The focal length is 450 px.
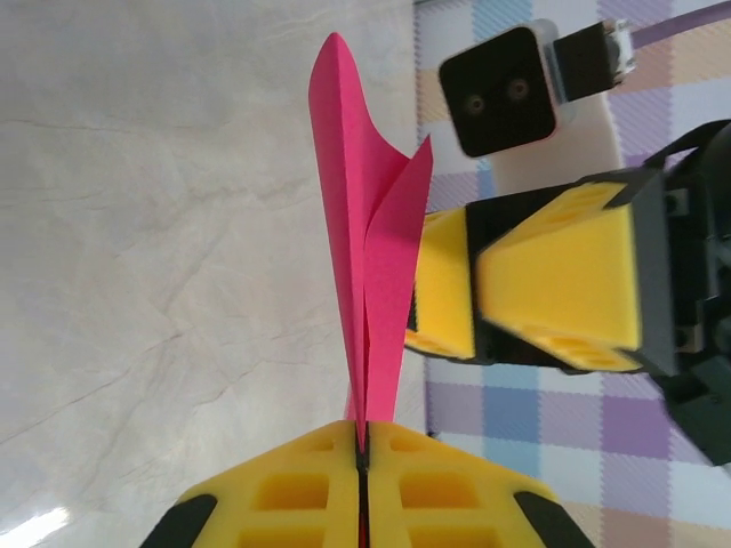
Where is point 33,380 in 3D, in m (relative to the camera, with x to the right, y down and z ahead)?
(-0.135, 0.044, 0.184)

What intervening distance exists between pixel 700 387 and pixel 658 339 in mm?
141

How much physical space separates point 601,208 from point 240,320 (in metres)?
0.24

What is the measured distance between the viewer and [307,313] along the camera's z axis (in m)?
0.38

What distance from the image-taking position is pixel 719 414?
213 mm

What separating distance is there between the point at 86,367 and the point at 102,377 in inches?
0.39

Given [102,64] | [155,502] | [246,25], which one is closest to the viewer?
[102,64]

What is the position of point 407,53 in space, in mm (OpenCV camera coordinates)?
(69, -319, 639)

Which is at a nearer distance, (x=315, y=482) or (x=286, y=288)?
(x=315, y=482)

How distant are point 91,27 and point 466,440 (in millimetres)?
723

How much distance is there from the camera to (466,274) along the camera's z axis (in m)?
0.17

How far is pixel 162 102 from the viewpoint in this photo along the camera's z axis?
0.804 ft

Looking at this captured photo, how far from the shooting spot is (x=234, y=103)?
29.9 cm

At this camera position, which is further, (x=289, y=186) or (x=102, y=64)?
(x=289, y=186)

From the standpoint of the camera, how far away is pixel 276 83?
0.34 m

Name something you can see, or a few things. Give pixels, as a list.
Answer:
- paper [371, 264]

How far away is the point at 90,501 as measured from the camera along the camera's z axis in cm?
20.5

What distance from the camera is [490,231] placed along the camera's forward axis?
17.4cm
